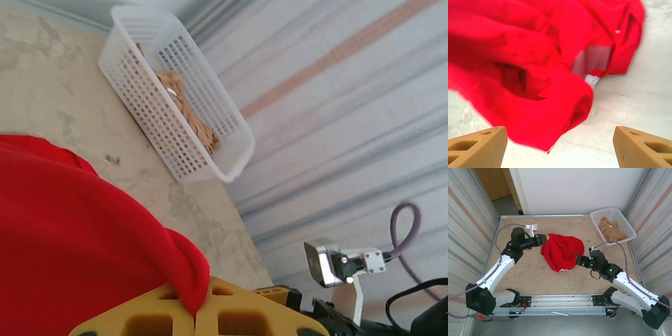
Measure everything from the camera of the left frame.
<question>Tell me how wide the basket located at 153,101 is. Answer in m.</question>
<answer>The basket located at 153,101: about 0.348 m.</answer>
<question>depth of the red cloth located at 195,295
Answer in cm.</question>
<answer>That's 7.7 cm.</answer>
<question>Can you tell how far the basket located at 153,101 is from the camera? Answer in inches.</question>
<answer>Roughly 21.4 in from the viewpoint.</answer>
